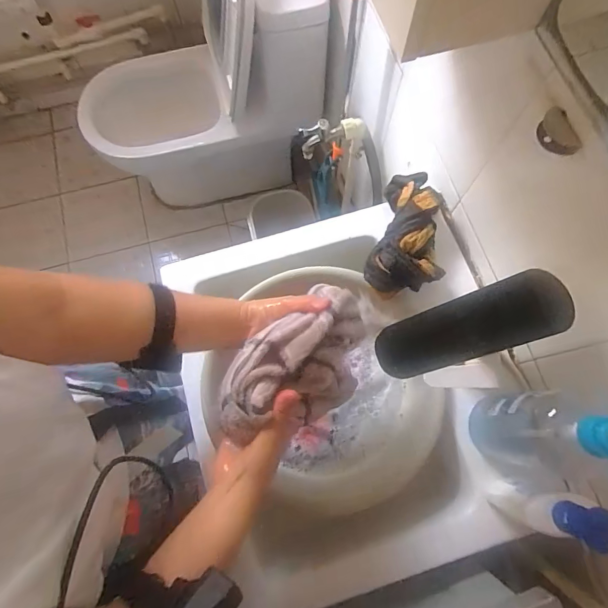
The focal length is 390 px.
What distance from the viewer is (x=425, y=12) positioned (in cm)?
53.1

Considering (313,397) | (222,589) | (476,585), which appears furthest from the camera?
(476,585)

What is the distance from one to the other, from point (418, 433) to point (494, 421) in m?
0.11

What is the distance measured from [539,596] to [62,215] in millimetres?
1754

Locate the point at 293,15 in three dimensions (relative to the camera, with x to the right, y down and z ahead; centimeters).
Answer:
(-2.3, -64.2, 86.2)

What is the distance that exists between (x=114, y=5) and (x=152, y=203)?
0.65 m

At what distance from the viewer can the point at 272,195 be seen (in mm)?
1371

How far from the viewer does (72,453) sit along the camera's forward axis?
30.2cm

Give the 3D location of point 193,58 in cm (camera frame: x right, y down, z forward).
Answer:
(-34.2, -76.1, 119.9)

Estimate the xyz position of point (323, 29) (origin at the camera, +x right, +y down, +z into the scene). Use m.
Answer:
(0.043, -0.622, 0.877)

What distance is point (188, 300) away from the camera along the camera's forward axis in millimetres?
442

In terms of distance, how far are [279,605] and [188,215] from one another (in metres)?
1.35

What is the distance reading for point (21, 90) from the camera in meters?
1.48

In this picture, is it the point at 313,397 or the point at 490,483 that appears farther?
the point at 490,483

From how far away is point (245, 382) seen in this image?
1.284ft

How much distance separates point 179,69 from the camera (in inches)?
47.82

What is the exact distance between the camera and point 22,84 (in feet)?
4.77

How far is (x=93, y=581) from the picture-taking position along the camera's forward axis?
293 mm

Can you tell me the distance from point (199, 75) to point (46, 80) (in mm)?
697

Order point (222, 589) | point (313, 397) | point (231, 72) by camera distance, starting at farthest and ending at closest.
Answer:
point (231, 72) > point (313, 397) > point (222, 589)

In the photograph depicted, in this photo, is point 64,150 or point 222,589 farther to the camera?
point 64,150

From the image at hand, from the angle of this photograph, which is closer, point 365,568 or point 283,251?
point 365,568

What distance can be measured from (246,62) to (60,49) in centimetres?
90.2
